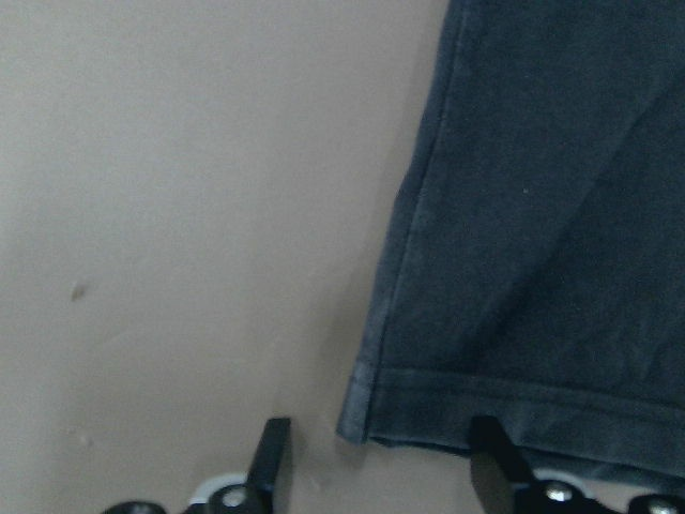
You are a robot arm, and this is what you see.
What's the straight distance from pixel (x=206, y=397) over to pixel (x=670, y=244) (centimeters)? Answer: 15.3
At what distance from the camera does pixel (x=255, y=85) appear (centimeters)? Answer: 14.5
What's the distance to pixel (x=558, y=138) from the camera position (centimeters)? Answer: 15.5
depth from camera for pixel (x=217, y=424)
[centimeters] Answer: 14.8
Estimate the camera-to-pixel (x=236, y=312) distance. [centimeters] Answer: 14.7
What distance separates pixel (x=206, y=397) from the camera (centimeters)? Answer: 14.7
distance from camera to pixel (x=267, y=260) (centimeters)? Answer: 14.8
